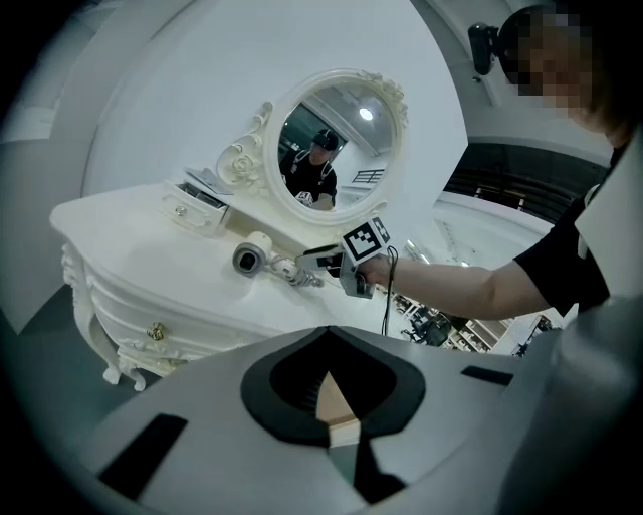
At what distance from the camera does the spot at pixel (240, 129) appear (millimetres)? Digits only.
373

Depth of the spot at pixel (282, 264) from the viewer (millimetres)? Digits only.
380

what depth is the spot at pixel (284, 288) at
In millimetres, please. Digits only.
374

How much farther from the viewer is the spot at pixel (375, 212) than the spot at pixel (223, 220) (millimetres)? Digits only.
252

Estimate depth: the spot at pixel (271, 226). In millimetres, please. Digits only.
444

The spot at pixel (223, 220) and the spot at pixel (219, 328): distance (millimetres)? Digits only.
316

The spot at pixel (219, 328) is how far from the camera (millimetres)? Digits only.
221

